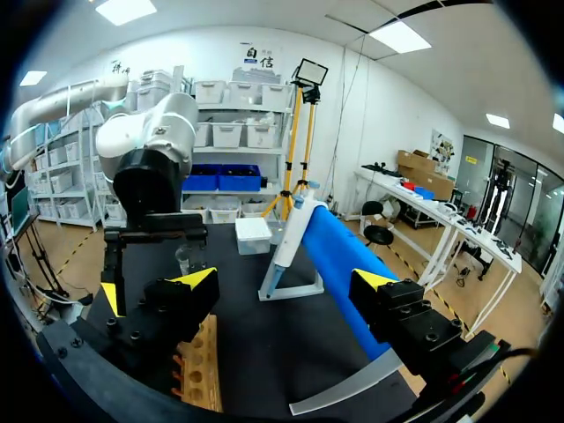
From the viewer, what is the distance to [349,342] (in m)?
0.298

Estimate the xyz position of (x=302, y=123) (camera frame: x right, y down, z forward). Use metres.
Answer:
(0.213, -1.038, 2.197)

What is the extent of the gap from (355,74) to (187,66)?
230.7cm

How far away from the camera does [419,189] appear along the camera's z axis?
1.584 m

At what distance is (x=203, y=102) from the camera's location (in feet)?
4.634

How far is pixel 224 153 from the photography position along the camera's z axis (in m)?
2.172

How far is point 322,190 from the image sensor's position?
2678 mm

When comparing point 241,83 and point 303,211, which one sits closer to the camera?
point 303,211

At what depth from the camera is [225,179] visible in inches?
65.99

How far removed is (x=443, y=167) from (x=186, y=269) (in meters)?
5.142

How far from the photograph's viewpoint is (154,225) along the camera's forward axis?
16.4 centimetres

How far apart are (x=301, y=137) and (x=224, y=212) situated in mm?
1335

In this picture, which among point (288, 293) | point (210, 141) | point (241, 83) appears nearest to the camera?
point (288, 293)

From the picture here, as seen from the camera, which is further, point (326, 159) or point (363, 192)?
point (363, 192)

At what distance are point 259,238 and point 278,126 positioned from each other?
182.9 cm

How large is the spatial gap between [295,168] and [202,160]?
121.4 cm

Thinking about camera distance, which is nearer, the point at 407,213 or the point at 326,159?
the point at 326,159

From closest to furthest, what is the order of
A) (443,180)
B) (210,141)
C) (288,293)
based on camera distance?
(288,293)
(210,141)
(443,180)

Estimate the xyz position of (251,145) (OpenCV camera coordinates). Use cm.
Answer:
(-32.2, -56.2, 166.8)

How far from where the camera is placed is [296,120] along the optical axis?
158.2cm

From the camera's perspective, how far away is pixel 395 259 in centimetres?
183.3

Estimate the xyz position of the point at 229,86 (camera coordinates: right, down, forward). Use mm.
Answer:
(-527, -1111, 1427)

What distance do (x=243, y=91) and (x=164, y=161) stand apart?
5.636ft
